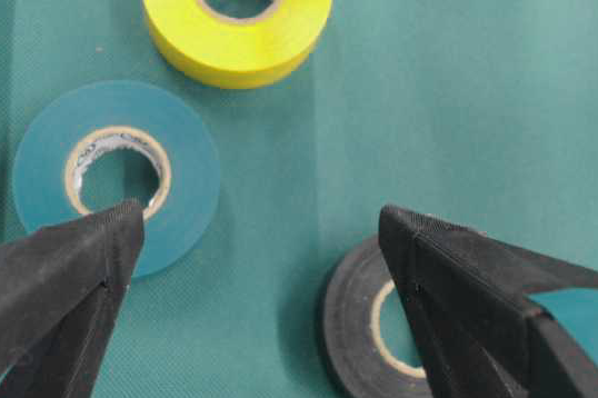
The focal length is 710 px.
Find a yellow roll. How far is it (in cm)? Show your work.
Pixel: (219, 50)
Opposite edges: (145, 8), (330, 8)
Apparent span = 330 − 145 = 185 px
True span ≈ 7.1 cm
Depth = focal length × true span ÷ apparent span = 710 × 7.1 ÷ 185 = 27.2 cm
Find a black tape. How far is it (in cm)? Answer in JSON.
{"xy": [397, 396], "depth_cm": 24.2}
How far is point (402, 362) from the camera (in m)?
0.245
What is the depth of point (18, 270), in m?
0.113
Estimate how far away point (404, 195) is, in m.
0.278
